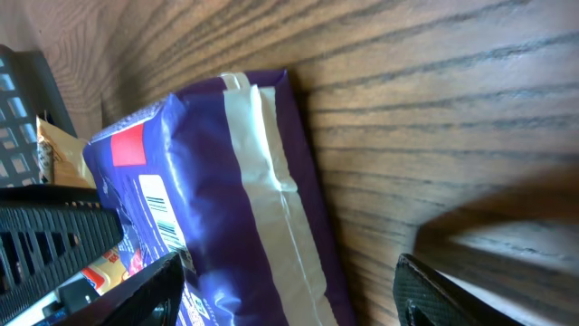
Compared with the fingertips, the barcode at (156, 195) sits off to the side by 0.042 m to the left.
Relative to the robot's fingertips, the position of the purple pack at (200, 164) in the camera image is higher.
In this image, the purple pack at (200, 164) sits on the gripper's left.
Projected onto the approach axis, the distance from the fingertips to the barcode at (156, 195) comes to 0.010 m.
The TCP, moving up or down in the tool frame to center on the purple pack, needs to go 0.037 m up.
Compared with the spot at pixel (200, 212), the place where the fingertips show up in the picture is lower.
